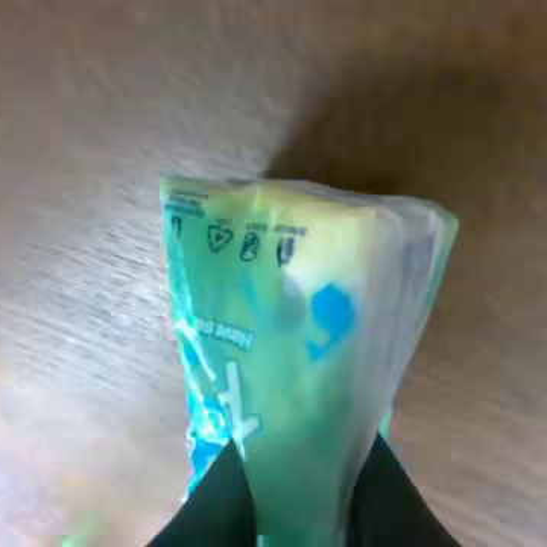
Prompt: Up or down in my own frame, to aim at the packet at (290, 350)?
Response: up

